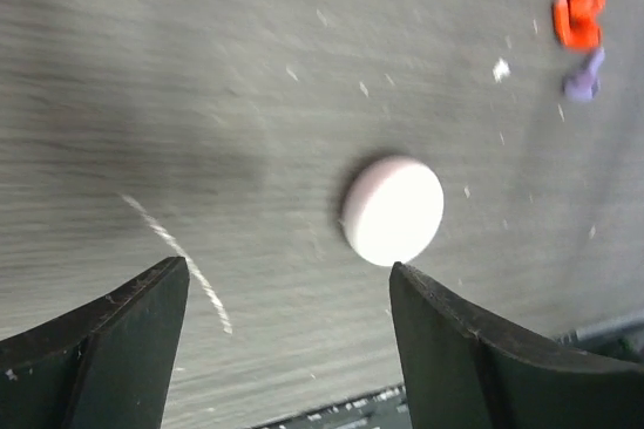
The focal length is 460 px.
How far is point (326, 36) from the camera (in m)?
0.169
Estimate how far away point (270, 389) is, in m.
0.229
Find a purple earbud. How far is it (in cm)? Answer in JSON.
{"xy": [581, 83], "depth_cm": 24.3}
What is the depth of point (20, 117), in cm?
13.1
